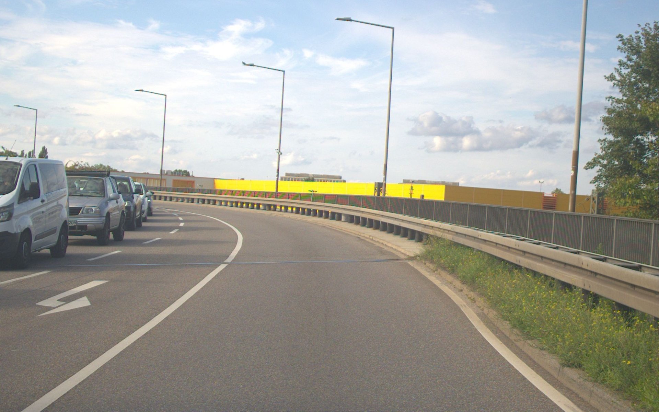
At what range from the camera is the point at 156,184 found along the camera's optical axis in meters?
44.8

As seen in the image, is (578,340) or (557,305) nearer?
(578,340)

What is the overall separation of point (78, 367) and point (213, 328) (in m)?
2.84

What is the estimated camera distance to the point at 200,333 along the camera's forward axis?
39.3ft

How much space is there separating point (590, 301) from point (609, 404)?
10.2 feet

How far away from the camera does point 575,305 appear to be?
11.4 metres

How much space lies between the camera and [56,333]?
12.0 metres

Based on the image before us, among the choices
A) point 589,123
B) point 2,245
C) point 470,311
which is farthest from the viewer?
point 589,123

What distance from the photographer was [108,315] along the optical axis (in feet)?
44.6

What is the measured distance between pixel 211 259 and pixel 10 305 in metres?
9.31

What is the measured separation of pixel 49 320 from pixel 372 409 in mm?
5963

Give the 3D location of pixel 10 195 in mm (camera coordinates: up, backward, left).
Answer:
(104, -20016, 5400)

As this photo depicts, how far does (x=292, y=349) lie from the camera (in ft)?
35.8

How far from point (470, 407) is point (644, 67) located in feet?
70.0

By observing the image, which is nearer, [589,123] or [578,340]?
[578,340]

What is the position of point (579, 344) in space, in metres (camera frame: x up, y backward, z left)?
(-1.10, -9.09, -1.95)

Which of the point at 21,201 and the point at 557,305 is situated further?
the point at 21,201

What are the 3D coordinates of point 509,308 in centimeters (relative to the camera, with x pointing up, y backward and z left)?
(-110, -1222, -189)

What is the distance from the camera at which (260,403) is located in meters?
8.16

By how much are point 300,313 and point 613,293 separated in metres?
4.85

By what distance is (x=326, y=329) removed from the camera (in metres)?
12.3

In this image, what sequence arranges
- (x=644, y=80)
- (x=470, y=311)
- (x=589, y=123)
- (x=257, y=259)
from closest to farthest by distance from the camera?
1. (x=470, y=311)
2. (x=257, y=259)
3. (x=589, y=123)
4. (x=644, y=80)

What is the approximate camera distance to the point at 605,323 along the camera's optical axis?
9.17 metres
